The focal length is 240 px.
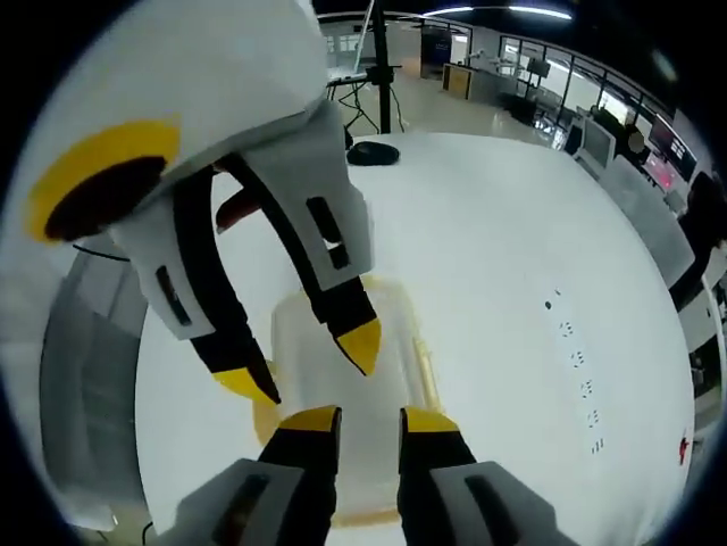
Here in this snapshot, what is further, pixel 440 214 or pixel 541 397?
pixel 440 214

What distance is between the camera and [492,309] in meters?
0.248

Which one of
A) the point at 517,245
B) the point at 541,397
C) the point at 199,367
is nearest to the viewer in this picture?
the point at 541,397

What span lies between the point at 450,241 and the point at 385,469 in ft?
0.917

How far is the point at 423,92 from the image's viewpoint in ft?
9.802

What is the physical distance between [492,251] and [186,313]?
13.11 inches

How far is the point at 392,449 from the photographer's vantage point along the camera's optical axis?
0.599 ft

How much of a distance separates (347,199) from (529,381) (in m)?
0.259

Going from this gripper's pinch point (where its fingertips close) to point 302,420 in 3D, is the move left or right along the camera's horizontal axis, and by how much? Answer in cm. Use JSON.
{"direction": "left", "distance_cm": 3.6}

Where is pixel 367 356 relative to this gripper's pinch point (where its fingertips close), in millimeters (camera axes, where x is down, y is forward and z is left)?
(-22, -11, 10)

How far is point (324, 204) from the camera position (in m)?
0.072

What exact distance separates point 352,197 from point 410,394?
0.194m

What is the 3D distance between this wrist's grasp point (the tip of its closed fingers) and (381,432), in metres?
0.099

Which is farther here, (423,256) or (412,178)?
(412,178)

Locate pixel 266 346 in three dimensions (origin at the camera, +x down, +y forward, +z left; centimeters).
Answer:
(6.2, 24.2, 10.8)

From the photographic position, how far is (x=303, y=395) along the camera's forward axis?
0.214m

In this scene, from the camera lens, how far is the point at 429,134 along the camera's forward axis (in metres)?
0.497

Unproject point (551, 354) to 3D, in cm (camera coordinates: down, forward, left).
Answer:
(7.6, 21.2, -22.1)

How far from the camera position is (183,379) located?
0.219 metres

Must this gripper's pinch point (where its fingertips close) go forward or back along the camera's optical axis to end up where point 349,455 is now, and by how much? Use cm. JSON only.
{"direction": "forward", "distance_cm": 5.4}

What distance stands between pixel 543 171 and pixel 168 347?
2.758 feet

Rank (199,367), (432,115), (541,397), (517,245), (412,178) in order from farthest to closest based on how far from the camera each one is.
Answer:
(432,115)
(412,178)
(517,245)
(199,367)
(541,397)

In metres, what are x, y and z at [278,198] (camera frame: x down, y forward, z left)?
(-0.028, 0.066, 0.026)

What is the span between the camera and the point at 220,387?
0.217 meters

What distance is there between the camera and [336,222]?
7.5cm

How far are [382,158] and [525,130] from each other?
12.192ft

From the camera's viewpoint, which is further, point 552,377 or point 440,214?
point 440,214
